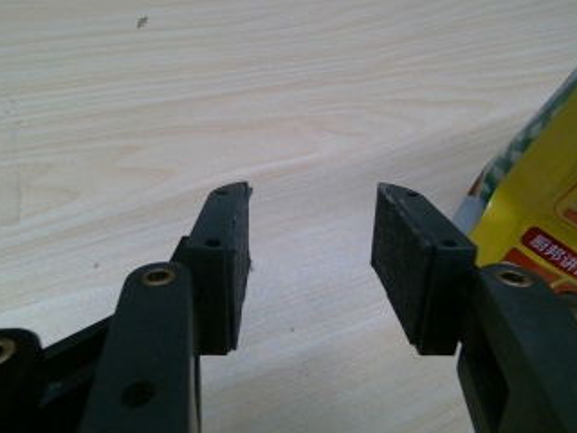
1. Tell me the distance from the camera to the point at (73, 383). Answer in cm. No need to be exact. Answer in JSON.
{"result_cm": 6}
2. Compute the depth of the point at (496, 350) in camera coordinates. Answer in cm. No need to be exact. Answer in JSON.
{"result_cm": 6}
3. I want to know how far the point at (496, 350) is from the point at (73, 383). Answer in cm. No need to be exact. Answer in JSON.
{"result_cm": 7}
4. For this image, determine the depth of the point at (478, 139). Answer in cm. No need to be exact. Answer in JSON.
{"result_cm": 22}
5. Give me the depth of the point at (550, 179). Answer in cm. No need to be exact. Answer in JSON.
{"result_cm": 10}
